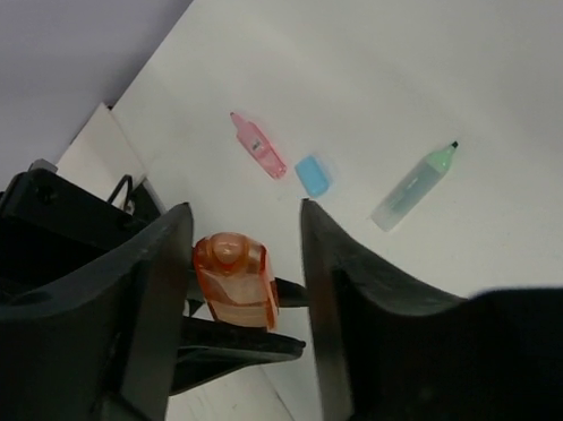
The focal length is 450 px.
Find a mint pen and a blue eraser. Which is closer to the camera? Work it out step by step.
Mint pen: pixel (434, 166), depth ≈ 40.3 cm
Blue eraser: pixel (308, 168), depth ≈ 46.9 cm
Depths: 40.3 < 46.9
Answer: mint pen
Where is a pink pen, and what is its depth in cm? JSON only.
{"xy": [250, 136], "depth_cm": 53.3}
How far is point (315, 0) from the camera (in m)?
0.535
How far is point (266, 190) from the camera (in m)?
0.510
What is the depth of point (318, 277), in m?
0.111
